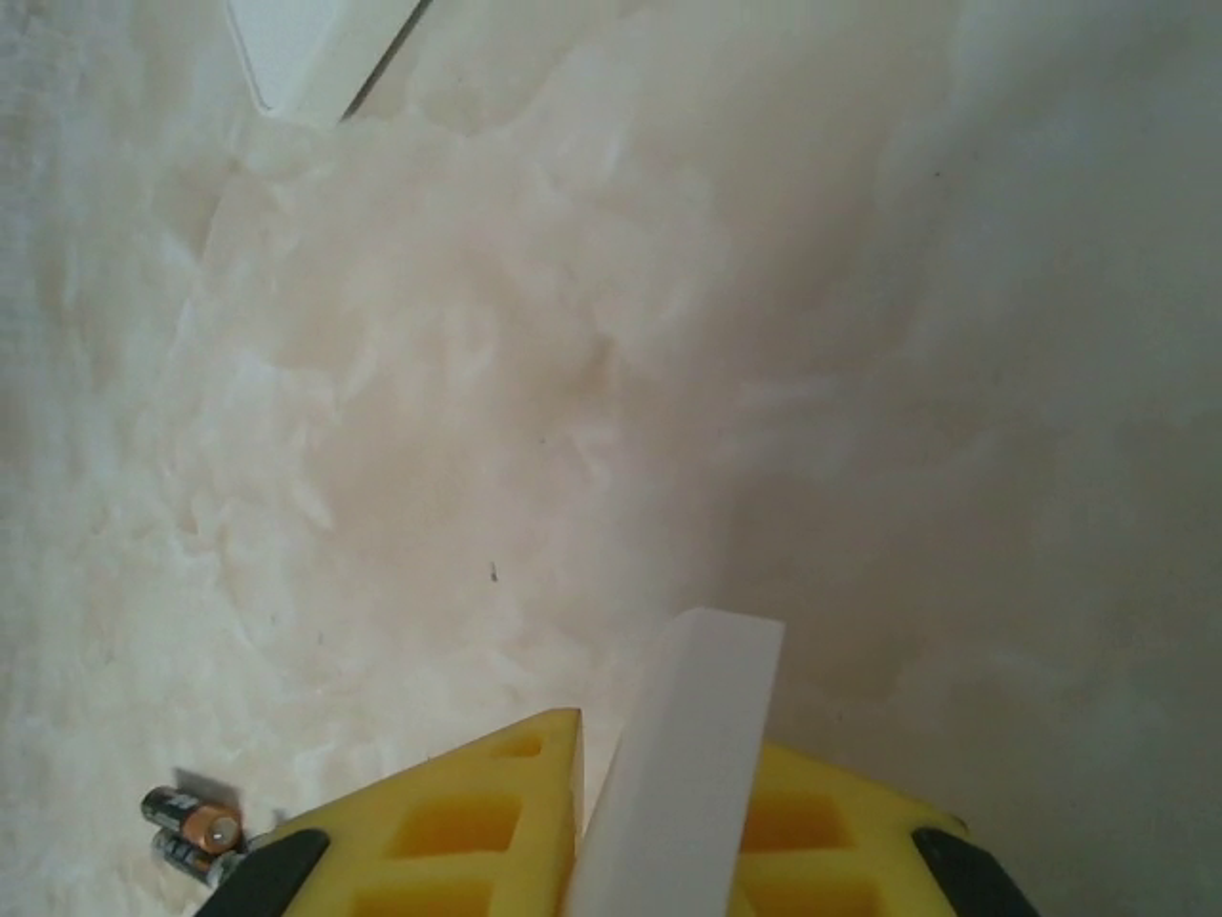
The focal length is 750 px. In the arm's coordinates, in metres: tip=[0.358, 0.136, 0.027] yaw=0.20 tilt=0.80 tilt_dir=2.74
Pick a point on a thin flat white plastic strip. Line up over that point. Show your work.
Thin flat white plastic strip: pixel (682, 734)
Going straight down, the gripper lands at: (698, 710)
Gap right in the image ≈ 0.026 m, after correcting for the viewing angle (in raw pixels, the point is left of the landing spot)
Gap up in the image ≈ 0.015 m, after correcting for the viewing angle (in raw pixels, the point is below the landing spot)
Image right, in the arm's axes = (cos(yaw), sin(yaw)) = (cos(0.20), sin(0.20)) = (0.980, 0.199)
Image up, in the arm's axes = (-sin(yaw), cos(yaw)) = (-0.199, 0.980)
Move = gap right × image right + gap up × image up = 0.026 × (0.980, 0.199) + 0.015 × (-0.199, 0.980) = (0.022, 0.020) m
New position = tip + move = (0.358, 0.136) + (0.022, 0.020) = (0.380, 0.156) m
Length of the move = √(0.022² + 0.020²) = 0.030 m
Lined up before moving (within 0.02 m)? 0.030 ≥ 0.02, so no
